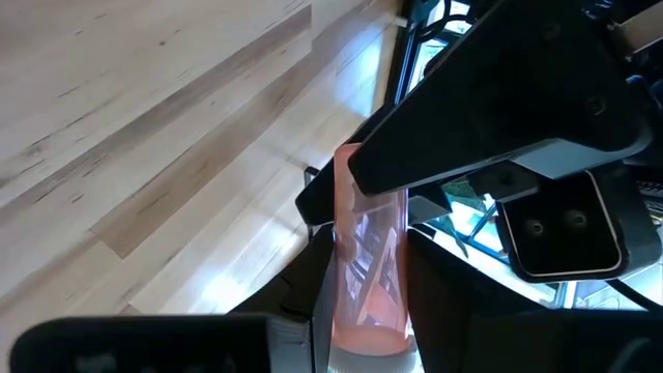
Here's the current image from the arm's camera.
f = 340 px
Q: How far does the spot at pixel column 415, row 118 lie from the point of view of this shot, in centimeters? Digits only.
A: 9.2
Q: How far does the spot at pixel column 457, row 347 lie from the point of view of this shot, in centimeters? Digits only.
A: 6.4
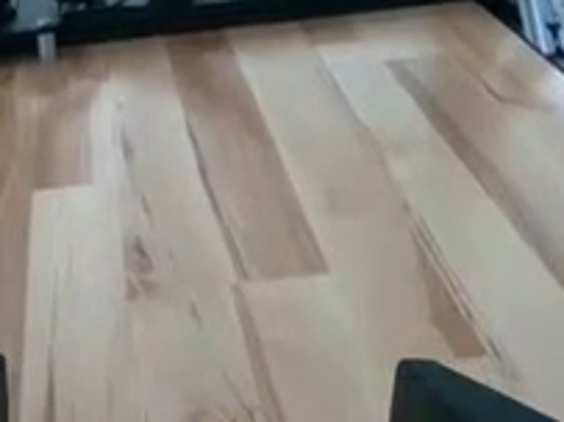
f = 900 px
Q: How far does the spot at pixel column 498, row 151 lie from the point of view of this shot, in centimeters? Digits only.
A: 48.6
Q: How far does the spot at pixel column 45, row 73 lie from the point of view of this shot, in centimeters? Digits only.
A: 59.1
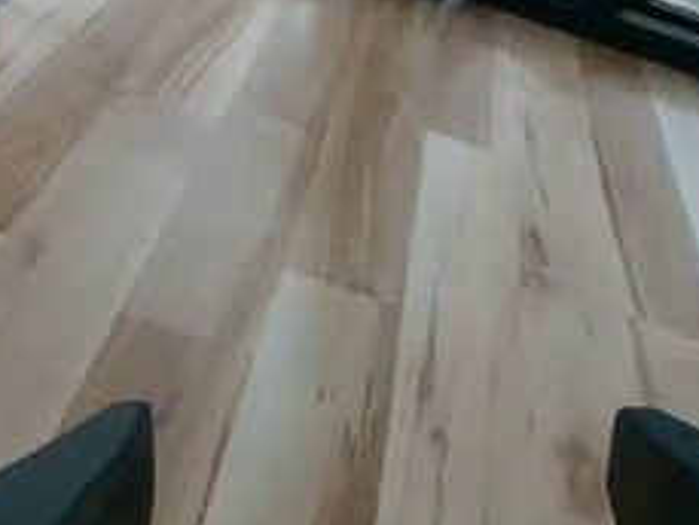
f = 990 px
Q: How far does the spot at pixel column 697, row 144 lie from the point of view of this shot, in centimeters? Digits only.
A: 55.5
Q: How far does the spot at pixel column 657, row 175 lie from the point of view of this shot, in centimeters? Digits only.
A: 50.4
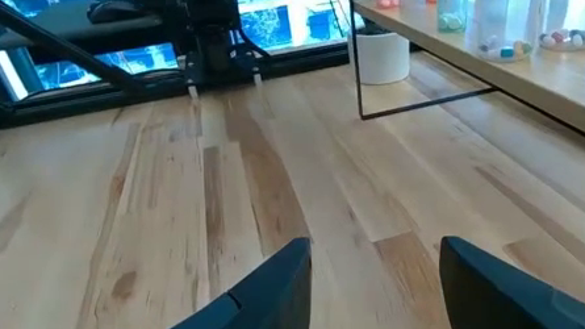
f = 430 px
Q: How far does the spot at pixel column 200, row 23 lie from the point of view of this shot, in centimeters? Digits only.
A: 68.7
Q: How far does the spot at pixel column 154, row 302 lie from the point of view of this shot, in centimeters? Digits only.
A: 32.7
